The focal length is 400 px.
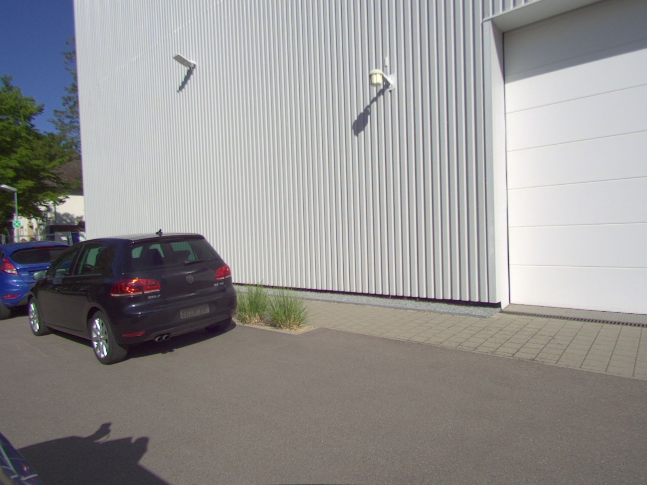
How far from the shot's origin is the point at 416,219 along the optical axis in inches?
277

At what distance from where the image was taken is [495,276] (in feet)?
20.4

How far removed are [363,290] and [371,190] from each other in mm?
1862

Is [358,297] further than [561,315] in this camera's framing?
Yes

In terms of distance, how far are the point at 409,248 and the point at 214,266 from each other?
11.6ft

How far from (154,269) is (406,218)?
4.31 metres

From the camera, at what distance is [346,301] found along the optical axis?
24.6 ft

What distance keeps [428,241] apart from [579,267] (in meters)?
2.23

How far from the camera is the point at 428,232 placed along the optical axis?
6.92 metres

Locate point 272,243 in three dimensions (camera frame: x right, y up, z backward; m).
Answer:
(-1.19, -0.02, -9.37)

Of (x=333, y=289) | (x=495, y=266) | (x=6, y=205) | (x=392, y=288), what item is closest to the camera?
(x=495, y=266)

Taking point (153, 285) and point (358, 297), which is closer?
point (153, 285)

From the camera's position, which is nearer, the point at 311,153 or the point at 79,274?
the point at 79,274

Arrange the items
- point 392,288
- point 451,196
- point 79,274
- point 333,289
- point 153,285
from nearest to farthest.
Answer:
1. point 153,285
2. point 79,274
3. point 451,196
4. point 392,288
5. point 333,289

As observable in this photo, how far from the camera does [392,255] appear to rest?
7337mm

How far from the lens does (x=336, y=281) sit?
322 inches

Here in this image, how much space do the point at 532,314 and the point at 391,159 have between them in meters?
3.37

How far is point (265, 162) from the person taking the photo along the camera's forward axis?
9391 millimetres

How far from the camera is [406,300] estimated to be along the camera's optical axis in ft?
23.5

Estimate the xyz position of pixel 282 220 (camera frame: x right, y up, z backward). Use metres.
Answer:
(-0.93, 0.48, -9.09)

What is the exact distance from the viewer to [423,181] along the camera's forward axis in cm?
695

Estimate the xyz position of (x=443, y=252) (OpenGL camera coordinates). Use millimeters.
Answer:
(1994, -161, -6740)

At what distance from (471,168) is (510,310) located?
2.25 meters
